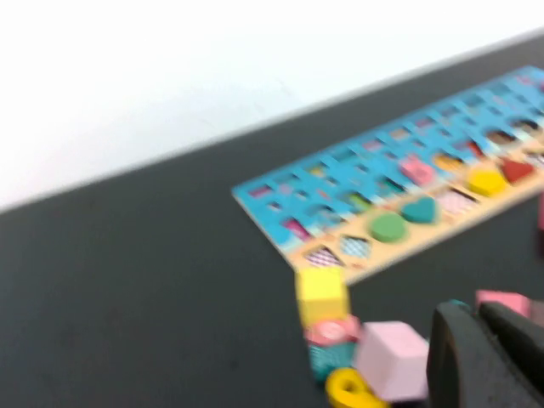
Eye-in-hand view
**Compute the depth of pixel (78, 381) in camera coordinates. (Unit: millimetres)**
Roughly 415 millimetres.

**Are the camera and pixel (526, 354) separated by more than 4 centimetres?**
yes

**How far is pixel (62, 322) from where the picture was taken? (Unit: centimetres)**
Roughly 47.0 centimetres from the viewpoint.

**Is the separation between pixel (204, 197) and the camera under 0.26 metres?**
no

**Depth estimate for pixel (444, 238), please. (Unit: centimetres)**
Looks like 48.8 centimetres.

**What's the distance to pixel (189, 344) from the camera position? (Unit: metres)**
I'd say 0.430 metres.

